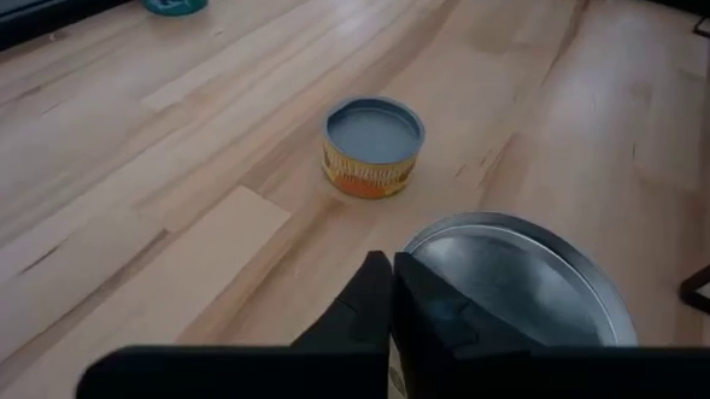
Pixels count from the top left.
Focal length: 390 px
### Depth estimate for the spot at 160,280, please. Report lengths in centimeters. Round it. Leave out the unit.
21

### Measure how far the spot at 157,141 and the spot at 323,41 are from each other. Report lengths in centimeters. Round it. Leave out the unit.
18

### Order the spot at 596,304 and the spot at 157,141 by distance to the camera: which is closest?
spot at 596,304

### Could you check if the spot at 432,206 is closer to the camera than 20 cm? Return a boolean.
False

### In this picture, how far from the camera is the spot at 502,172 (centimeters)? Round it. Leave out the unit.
28

